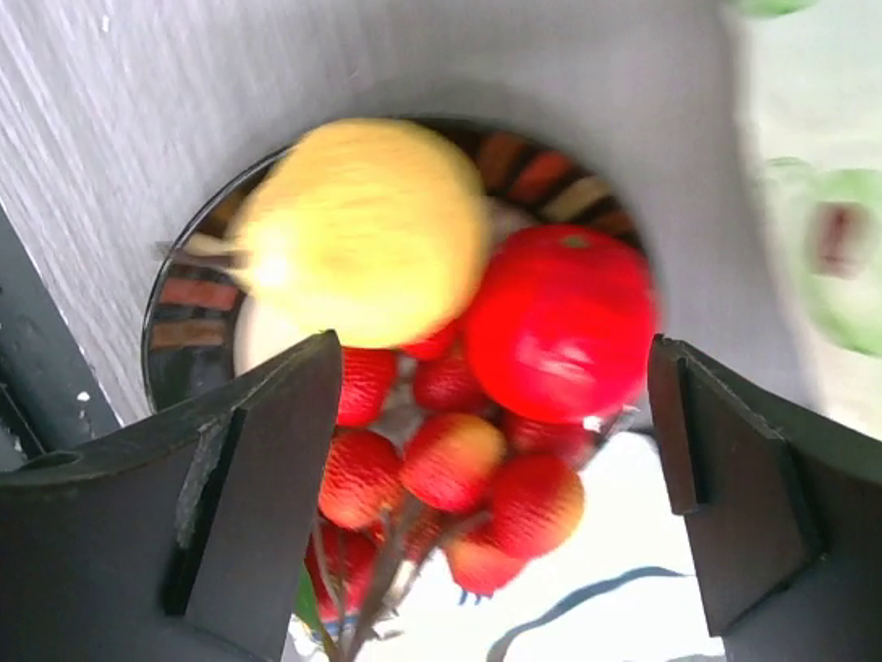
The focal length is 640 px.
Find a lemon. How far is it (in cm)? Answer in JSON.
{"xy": [361, 233], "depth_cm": 17.8}
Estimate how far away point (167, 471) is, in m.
0.075
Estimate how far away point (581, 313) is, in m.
0.218
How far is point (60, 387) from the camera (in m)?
0.282
